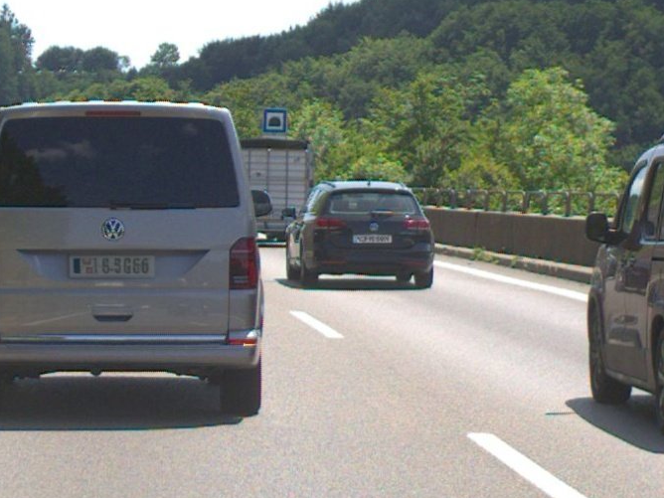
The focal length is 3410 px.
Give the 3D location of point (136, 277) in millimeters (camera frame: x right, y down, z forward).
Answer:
(-1132, 167, 19742)

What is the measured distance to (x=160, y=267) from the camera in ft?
65.6

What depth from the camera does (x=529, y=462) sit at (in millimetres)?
18331

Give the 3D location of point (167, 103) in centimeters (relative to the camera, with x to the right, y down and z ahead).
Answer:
(-97, -85, 2009)

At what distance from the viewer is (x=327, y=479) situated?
17.0m

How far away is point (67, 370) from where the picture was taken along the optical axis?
1981cm

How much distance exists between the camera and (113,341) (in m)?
19.9

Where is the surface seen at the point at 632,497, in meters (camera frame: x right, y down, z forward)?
(1.44, 1.18, 16.42)

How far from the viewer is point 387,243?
4511cm

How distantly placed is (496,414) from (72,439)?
338cm

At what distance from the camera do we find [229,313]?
65.7ft

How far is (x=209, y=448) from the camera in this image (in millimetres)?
18729

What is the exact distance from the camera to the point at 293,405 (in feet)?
73.0
